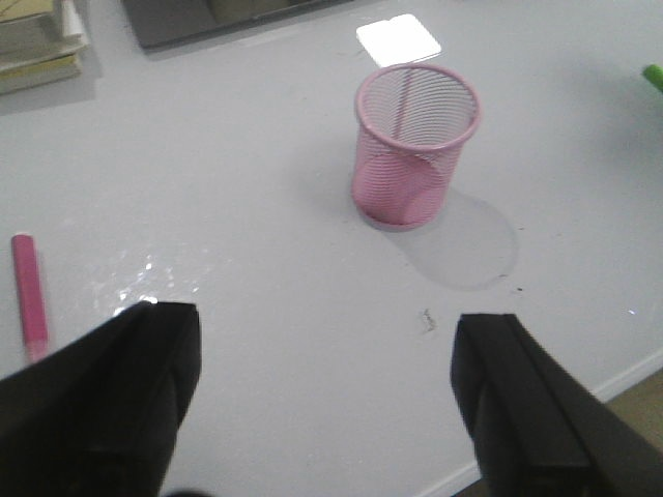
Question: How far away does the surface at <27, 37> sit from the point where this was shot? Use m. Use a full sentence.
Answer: The surface at <27, 37> sits 0.470 m from the camera.

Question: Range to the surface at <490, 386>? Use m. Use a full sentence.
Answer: The camera is separated from the surface at <490, 386> by 0.088 m.

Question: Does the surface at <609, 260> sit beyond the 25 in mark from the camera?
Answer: No.

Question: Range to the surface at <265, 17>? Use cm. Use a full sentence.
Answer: The distance from the camera to the surface at <265, 17> is 56.6 cm.

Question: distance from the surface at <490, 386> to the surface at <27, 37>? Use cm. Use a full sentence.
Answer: distance from the surface at <490, 386> to the surface at <27, 37> is roughly 53.0 cm

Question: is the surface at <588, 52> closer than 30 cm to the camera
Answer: No.

